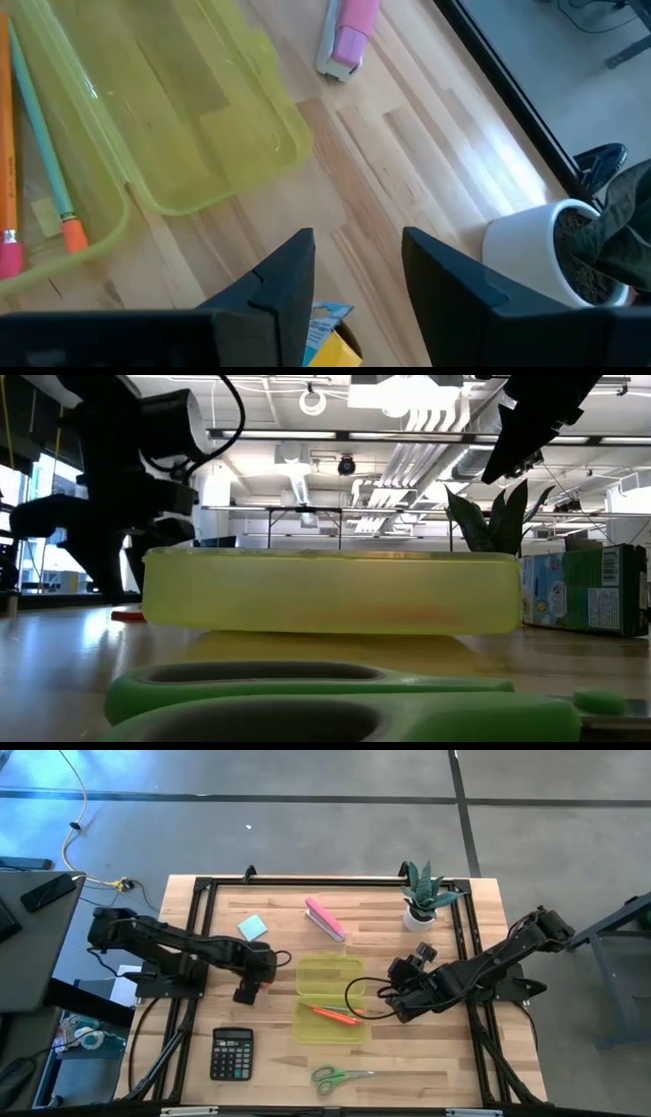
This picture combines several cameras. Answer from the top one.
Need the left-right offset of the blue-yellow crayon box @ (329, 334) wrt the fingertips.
left by 1.2 centimetres
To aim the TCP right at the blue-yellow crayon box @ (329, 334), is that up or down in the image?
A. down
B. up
A
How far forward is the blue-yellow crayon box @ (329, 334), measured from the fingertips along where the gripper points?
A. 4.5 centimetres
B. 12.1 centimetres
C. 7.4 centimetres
A
